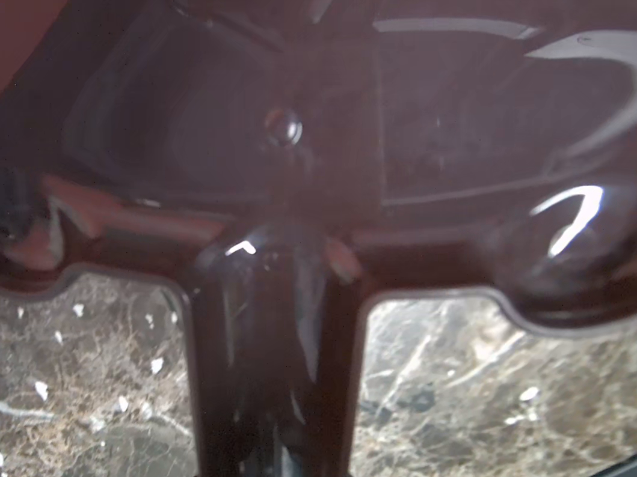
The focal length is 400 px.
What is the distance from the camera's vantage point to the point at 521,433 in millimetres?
145

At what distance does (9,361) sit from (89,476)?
0.205 ft

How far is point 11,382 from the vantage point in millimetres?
151

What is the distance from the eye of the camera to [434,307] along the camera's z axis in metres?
0.129

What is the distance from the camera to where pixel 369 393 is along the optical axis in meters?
0.143

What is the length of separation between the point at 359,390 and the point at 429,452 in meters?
0.037

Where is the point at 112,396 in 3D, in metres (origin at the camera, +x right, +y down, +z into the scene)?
(-0.083, 0.059, 0.151)

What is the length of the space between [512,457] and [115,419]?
0.153 meters

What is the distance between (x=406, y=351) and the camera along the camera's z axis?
13.6 centimetres

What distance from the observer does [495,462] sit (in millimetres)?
151

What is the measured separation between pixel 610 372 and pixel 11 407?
225mm

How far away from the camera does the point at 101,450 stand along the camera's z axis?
0.531ft

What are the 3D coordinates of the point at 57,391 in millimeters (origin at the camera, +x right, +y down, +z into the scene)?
(-107, 59, 151)

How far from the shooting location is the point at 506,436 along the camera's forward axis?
0.479 feet

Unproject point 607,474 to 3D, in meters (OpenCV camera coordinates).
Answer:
(0.100, 0.078, 0.151)

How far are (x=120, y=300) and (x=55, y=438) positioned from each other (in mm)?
81

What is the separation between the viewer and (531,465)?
0.150m
